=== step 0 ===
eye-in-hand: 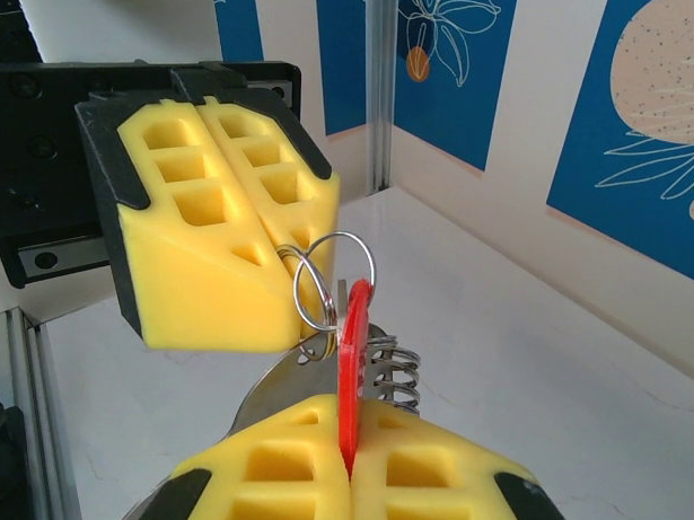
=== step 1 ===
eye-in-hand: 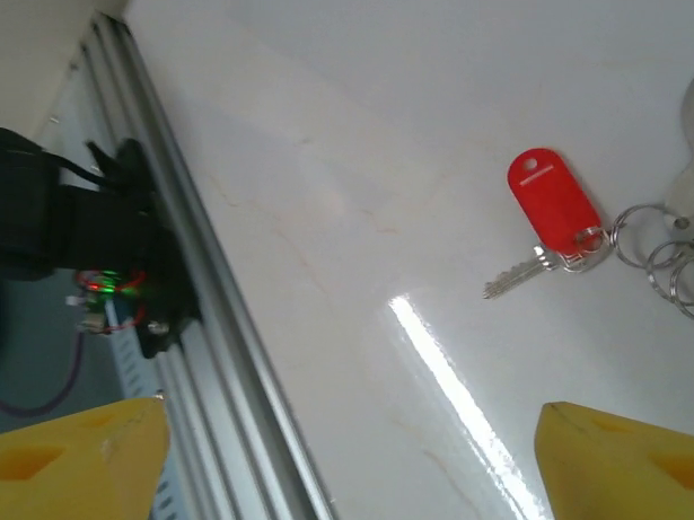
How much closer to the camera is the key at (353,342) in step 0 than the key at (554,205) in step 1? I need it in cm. 10.4 centimetres
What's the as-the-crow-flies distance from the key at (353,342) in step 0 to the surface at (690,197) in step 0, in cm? 59.4 centimetres
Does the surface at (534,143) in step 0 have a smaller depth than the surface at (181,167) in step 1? no
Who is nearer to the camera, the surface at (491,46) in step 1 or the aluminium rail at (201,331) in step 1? the surface at (491,46) in step 1
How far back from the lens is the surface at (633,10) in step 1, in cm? 17.1 centimetres
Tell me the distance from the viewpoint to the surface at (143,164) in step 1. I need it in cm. 38.5 centimetres
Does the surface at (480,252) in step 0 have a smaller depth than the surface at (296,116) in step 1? no
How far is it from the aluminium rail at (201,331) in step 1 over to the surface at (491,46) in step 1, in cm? 24.9 centimetres
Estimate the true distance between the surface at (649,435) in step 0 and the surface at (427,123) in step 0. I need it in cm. 59.6 centimetres
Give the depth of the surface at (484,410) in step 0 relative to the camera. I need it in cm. 55.1 centimetres
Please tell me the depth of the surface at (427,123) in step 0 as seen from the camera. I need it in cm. 83.1 centimetres
